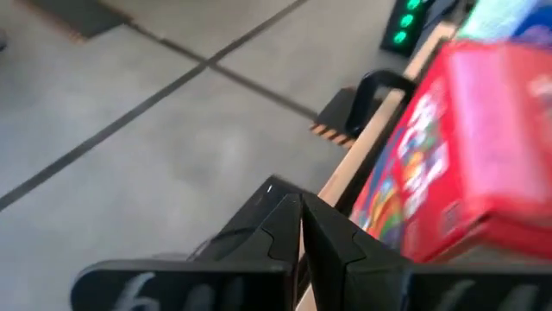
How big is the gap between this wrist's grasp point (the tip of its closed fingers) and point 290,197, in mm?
12

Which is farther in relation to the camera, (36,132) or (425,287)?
(36,132)

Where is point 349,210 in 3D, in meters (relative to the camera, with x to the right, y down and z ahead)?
(0.087, 0.063, 0.337)

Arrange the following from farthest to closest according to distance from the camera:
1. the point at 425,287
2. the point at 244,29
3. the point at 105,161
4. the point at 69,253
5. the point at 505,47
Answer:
the point at 244,29, the point at 105,161, the point at 69,253, the point at 505,47, the point at 425,287

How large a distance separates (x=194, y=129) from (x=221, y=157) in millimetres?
265

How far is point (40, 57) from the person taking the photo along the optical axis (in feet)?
6.478

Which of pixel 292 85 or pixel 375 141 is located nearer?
pixel 375 141

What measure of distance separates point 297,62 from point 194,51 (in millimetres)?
772

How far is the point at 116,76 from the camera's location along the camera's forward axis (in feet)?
6.106

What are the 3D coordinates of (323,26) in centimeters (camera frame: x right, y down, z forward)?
(38.3, -111.4, 235.6)

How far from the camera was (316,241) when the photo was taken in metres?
0.079

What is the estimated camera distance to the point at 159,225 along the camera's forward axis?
48.63 inches

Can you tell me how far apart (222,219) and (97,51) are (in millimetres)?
1704

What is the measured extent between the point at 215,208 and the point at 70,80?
1.409m

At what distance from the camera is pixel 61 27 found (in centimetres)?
222.4

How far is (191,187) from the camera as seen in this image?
1.360 meters

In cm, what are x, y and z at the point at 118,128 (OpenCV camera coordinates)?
(-90.6, -17.0, 158.0)

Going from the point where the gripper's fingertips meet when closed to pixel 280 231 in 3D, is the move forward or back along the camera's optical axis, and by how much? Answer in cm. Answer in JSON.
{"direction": "back", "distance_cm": 3.8}

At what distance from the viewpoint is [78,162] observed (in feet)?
4.673

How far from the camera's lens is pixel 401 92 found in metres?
0.472

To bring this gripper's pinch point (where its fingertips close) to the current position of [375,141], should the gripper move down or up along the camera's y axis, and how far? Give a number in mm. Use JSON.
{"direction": "up", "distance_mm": 44}

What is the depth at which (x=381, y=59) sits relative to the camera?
210.5cm

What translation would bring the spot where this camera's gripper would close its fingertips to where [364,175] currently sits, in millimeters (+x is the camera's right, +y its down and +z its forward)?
(104, 4, 259)

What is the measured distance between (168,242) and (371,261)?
4.194 ft

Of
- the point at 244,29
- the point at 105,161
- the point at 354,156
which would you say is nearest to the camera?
the point at 354,156

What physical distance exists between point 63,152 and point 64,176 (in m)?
0.167

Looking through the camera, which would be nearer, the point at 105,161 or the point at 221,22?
the point at 105,161
